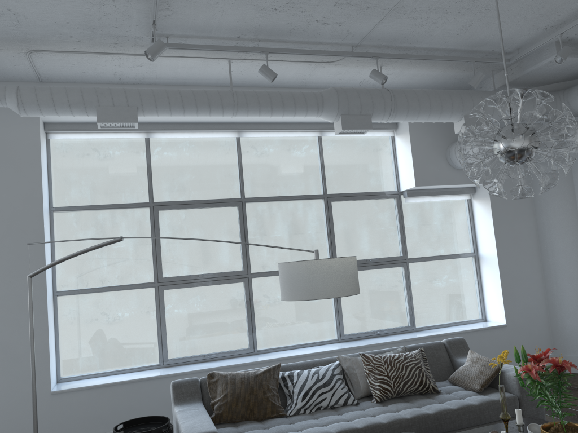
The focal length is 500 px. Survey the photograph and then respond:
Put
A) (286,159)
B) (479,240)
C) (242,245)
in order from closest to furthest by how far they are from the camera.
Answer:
(242,245) → (479,240) → (286,159)

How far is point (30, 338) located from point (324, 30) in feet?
9.88

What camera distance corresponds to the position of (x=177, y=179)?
20.6 metres

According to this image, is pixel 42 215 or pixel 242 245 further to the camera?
pixel 242 245

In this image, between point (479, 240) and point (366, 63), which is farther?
point (479, 240)

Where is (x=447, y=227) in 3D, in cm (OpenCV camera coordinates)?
(867, 60, 2741)

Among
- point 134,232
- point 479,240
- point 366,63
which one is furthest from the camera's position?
point 134,232

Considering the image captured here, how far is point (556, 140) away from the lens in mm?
2422

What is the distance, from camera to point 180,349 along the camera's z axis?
1809 cm

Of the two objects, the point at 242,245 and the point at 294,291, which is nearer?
the point at 294,291

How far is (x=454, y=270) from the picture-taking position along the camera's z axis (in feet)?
89.1

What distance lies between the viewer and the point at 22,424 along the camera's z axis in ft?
13.2

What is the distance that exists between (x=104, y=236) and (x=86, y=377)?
530 inches

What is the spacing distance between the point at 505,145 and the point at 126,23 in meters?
2.65

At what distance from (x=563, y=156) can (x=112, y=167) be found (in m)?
18.4

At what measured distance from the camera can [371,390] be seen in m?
3.68

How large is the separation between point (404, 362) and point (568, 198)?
315 centimetres

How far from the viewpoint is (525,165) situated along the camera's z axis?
7.48 feet

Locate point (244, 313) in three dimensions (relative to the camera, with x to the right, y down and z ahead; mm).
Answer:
(-1882, 4111, 21259)

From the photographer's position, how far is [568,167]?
7.77ft

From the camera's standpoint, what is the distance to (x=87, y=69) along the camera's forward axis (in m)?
4.19

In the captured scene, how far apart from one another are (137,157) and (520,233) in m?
16.6

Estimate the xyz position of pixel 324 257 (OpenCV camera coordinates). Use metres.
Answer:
(1.71, 2.01, 24.28)
